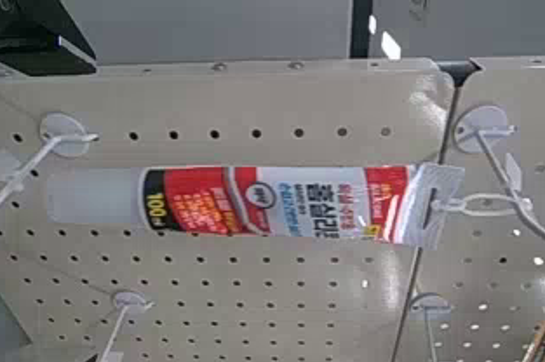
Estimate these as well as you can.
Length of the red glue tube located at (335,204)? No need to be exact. roughly 19 centimeters
